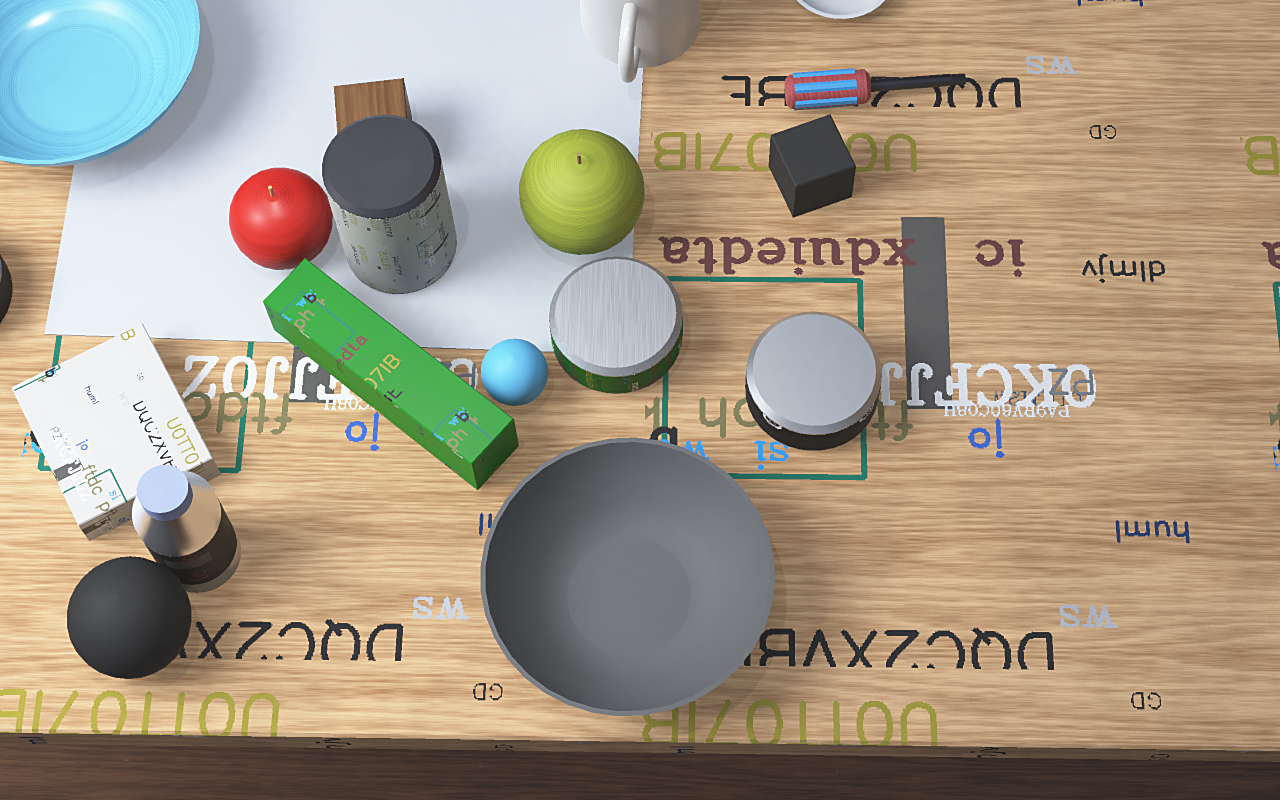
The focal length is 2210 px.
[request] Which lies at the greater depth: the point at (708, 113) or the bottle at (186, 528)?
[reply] the point at (708, 113)
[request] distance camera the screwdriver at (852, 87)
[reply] approx. 1.48 meters
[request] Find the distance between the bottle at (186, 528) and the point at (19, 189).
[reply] approx. 0.33 meters
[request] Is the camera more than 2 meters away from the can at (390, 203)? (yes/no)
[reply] no
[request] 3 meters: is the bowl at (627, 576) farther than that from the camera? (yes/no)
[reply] no
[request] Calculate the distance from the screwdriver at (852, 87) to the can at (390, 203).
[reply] approx. 0.33 meters
